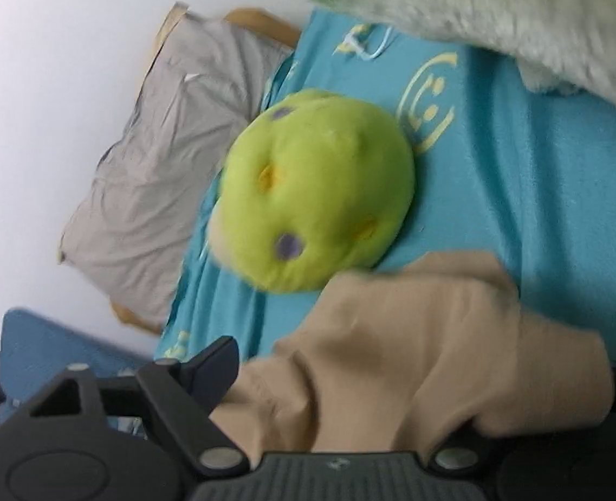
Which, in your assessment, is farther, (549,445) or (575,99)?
(575,99)

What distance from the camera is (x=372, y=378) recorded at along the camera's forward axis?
134 millimetres

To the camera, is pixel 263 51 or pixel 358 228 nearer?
pixel 358 228

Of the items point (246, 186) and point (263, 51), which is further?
point (263, 51)

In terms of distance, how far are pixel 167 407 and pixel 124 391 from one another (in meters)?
0.015

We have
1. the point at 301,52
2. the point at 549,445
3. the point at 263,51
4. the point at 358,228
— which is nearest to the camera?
the point at 549,445

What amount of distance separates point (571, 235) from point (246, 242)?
0.549 ft

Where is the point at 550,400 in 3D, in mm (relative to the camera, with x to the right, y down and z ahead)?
(42, 27, 58)

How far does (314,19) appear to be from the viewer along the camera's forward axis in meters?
0.694

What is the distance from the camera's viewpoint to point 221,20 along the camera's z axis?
2.542 ft

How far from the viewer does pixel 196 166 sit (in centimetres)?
76.2

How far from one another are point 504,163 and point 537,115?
0.025 metres

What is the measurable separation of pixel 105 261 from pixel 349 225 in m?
0.790

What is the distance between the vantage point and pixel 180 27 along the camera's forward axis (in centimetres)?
76.7

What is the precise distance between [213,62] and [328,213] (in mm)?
678

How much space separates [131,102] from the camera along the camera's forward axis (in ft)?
2.936

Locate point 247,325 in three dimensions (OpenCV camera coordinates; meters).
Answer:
(-0.049, 0.060, 0.317)

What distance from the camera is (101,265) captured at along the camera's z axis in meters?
0.837

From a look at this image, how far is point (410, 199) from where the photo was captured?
0.681 ft

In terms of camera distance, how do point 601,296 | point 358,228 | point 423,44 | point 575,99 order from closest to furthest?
point 601,296 < point 575,99 < point 358,228 < point 423,44

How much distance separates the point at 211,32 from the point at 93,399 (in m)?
0.856

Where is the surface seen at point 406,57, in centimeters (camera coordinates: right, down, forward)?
(7.0, -14.2, 26.4)

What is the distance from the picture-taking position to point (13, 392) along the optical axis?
1.057 m
